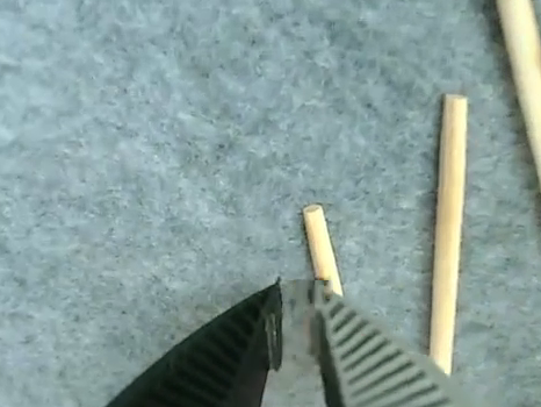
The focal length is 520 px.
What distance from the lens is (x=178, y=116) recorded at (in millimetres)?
115

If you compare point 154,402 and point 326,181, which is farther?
point 326,181

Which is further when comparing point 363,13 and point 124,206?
point 124,206

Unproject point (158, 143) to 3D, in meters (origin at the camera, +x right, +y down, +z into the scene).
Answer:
(-0.025, -0.013, 0.118)

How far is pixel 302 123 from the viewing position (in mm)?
112

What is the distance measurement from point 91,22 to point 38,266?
2.53 inches

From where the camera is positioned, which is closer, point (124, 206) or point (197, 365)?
point (197, 365)

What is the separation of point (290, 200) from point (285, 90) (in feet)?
0.083

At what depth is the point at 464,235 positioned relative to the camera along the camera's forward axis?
4.68 inches

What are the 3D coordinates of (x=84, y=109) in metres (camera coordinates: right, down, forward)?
(-0.040, -0.020, 0.117)

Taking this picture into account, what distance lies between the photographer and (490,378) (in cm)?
13.7

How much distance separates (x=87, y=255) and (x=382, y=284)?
74 millimetres

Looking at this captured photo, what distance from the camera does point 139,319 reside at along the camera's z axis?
14.1 cm

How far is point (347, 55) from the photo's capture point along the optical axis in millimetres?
105

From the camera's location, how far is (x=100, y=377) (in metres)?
0.152

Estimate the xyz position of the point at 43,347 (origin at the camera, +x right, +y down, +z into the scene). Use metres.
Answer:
(-0.064, 0.040, 0.150)

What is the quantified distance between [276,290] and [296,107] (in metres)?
0.044

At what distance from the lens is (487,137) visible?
0.357 ft

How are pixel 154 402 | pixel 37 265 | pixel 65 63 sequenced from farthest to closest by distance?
pixel 37 265 → pixel 65 63 → pixel 154 402

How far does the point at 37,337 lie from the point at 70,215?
4.3 centimetres

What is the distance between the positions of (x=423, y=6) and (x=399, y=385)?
7.0 centimetres

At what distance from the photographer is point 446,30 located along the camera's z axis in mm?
101

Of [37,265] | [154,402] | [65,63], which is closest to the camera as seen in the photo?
[154,402]
